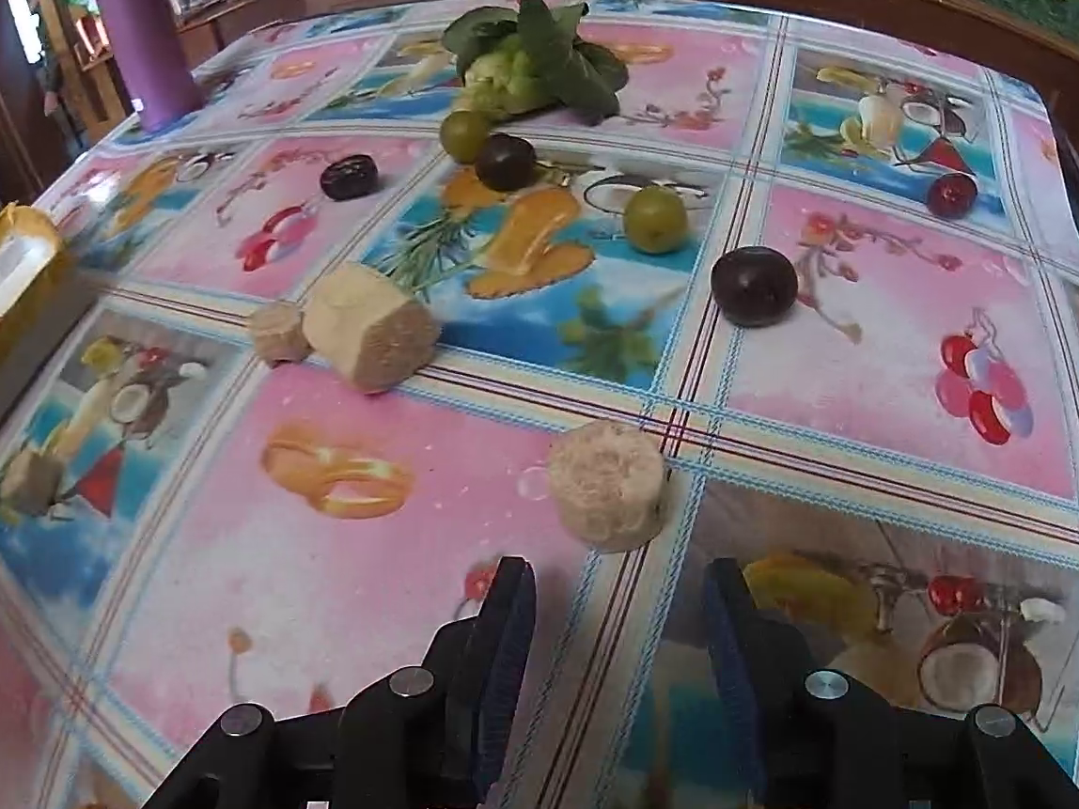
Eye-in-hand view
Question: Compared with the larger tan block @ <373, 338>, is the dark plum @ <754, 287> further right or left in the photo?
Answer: right

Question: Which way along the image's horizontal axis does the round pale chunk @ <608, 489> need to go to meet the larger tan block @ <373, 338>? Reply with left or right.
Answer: left

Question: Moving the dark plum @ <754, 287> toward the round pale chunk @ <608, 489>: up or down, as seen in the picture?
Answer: down

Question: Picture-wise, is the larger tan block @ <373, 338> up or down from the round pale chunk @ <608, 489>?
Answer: up

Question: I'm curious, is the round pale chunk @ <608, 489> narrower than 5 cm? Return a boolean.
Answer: true

